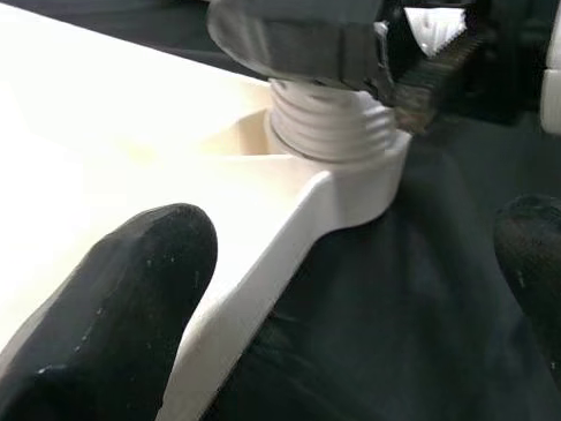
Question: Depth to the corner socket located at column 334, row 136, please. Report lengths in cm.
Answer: 16

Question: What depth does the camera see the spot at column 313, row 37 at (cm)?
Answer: 11

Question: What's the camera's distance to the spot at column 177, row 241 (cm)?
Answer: 8

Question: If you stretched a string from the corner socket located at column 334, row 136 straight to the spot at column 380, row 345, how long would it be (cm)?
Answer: 7

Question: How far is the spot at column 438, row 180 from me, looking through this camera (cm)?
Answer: 19

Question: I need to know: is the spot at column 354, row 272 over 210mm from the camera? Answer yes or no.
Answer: no

